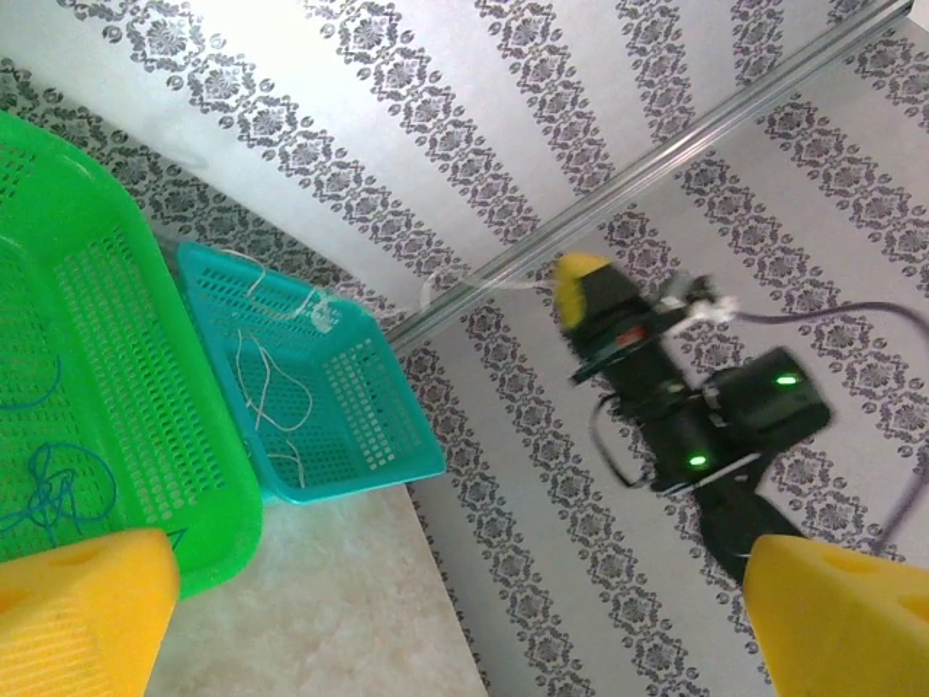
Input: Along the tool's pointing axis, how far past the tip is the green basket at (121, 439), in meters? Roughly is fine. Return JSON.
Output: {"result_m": 0.30}
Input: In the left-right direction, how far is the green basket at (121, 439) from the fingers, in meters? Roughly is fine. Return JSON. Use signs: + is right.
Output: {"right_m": -0.26}
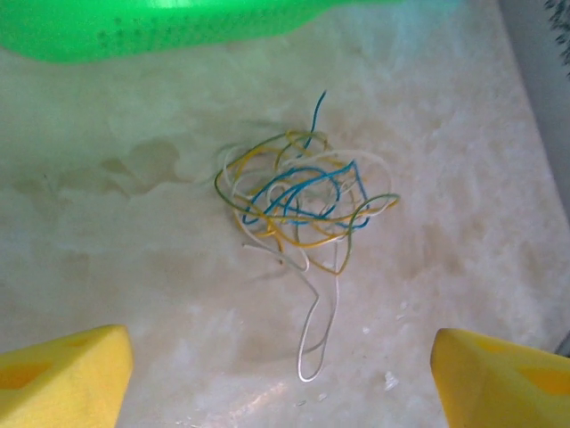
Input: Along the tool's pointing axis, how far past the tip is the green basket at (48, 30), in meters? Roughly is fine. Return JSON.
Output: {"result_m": 0.08}
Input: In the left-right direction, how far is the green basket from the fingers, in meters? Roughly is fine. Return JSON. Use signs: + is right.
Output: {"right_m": -0.09}
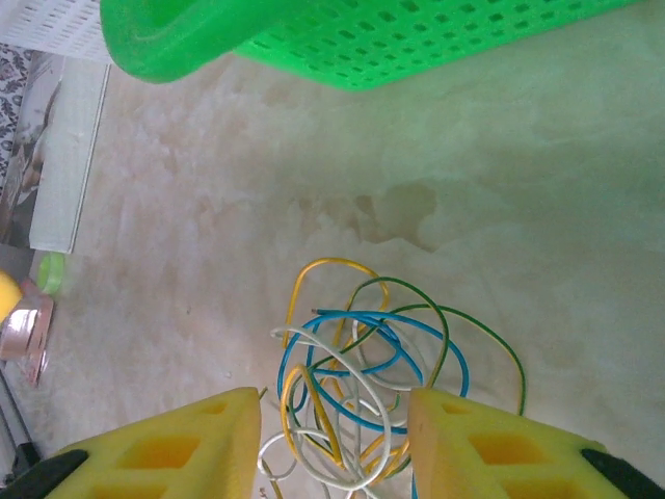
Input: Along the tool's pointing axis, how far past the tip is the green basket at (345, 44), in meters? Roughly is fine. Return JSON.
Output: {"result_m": 0.08}
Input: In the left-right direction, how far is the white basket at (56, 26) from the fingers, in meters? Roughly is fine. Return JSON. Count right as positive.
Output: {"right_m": -0.21}
